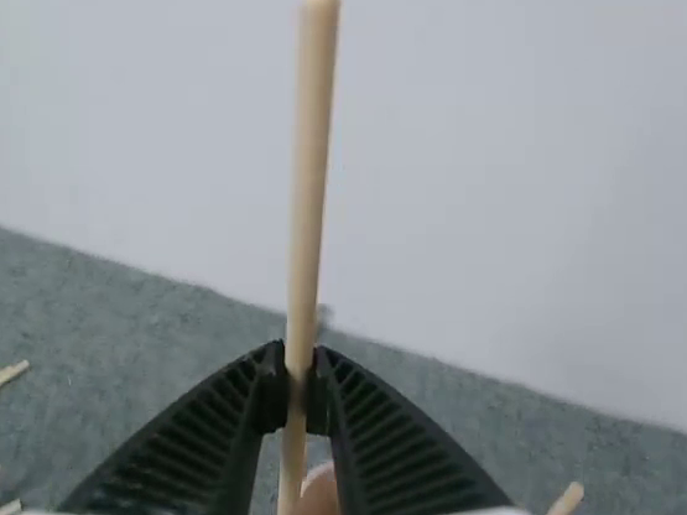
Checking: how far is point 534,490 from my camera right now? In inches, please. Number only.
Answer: 14.6
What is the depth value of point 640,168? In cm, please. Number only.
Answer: 37.1
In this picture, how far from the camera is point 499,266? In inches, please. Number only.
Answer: 17.5
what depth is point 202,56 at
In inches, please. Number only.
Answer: 16.9
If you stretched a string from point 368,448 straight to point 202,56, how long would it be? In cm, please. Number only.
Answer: 40.2
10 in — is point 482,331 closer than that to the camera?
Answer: No.
